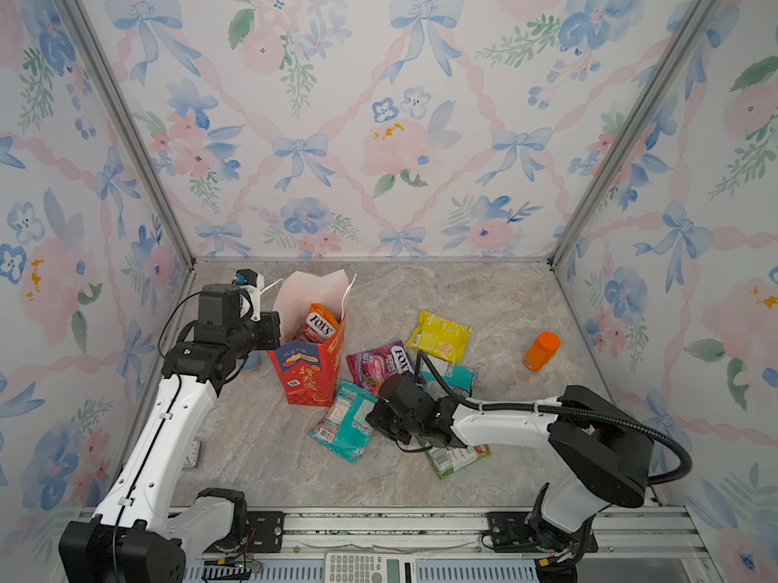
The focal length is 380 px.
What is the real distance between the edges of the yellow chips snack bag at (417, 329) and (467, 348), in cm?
13.9
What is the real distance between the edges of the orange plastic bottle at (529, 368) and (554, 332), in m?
0.110
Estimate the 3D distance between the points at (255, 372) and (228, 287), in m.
0.425
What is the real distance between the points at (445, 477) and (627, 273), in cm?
67.6
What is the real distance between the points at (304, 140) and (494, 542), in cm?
98.3
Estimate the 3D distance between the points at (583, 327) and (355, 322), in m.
0.676
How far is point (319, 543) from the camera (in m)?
0.746
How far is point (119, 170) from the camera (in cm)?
91.5
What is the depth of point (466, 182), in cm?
106.0
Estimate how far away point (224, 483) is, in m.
0.814
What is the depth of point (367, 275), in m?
1.200
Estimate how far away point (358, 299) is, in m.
1.137
